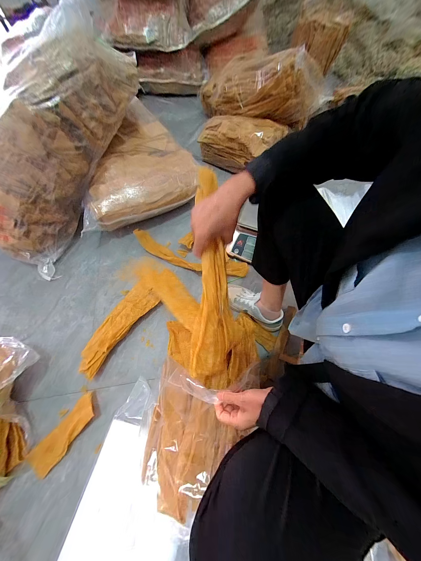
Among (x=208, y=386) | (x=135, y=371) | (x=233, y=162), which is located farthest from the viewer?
(x=233, y=162)

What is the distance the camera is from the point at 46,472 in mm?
504

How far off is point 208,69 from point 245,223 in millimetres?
1324

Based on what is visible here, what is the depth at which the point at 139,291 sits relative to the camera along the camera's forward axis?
69.7cm

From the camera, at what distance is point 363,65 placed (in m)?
1.162

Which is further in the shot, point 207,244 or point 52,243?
point 52,243

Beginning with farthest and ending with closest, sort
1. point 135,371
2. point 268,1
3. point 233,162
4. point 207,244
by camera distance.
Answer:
point 268,1
point 233,162
point 135,371
point 207,244

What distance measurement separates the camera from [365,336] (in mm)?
208

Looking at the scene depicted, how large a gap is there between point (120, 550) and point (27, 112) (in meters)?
1.180

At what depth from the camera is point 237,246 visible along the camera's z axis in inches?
30.77

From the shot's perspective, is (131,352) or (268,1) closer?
(131,352)

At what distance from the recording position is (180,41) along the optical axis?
1.251 metres

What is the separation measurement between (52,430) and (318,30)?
1.897m

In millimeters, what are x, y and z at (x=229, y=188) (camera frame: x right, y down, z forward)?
(32, -151, 310)

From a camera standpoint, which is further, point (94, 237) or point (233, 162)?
point (233, 162)

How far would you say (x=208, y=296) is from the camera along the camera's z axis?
36.9 cm

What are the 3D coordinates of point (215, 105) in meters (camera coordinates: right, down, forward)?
(0.026, -0.878, 0.953)

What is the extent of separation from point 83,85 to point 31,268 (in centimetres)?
66.7

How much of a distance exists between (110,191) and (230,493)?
0.891 meters

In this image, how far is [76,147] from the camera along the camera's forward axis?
668mm

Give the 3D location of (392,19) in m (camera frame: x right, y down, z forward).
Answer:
(0.972, -1.396, 1.014)

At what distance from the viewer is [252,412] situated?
1.021 ft

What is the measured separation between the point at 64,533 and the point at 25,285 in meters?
0.751
